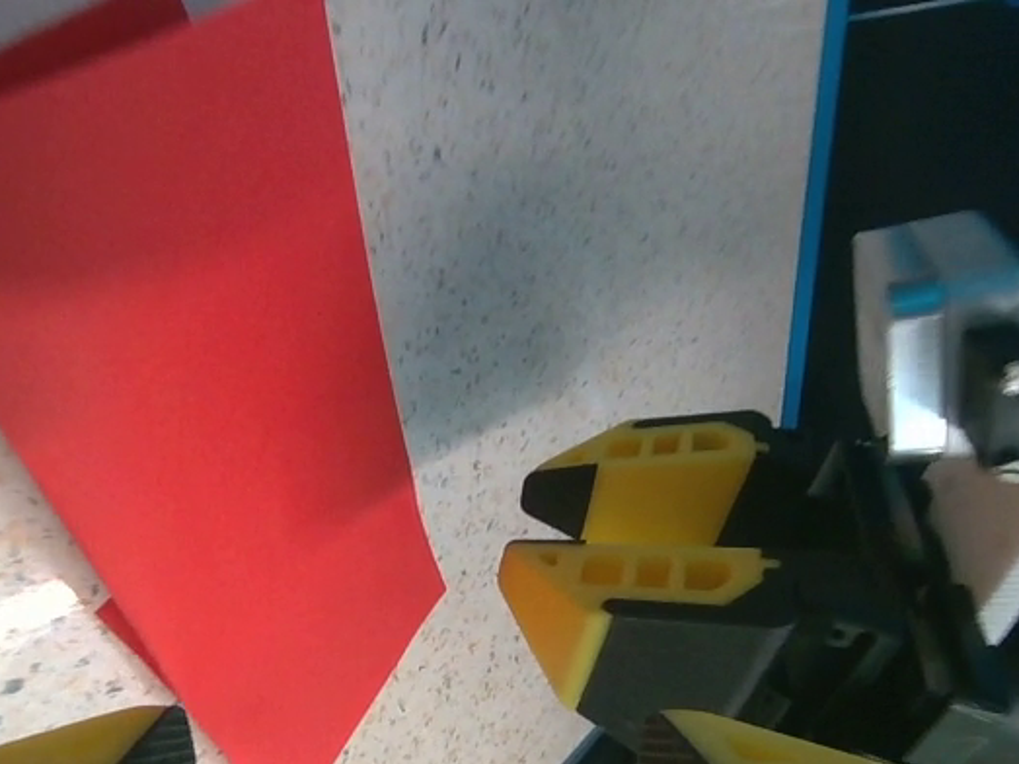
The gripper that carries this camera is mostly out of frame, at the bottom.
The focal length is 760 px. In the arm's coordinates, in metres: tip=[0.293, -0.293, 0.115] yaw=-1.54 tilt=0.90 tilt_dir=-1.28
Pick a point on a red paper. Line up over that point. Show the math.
Red paper: pixel (115, 213)
Where the gripper would land: (31, 548)
Error right in the picture ≈ 0.021 m
Error up in the picture ≈ 0.067 m
Picture right, in the arm's axes = (cos(yaw), sin(yaw)) = (cos(-1.54), sin(-1.54)) = (0.031, -1.000)
Picture up, in the arm's axes = (-sin(yaw), cos(yaw)) = (1.000, 0.031)
Move = error right · picture right + error up · picture up = 0.021 · (0.031, -1.000) + 0.067 · (1.000, 0.031) = (0.068, -0.019) m
Target = tip + move = (0.293, -0.293) + (0.068, -0.019) = (0.361, -0.312) m
Length of the move = √(0.068² + (-0.019)²) = 0.071 m
Lined up already (within 0.02 m)? 0.071 ≥ 0.02, so no
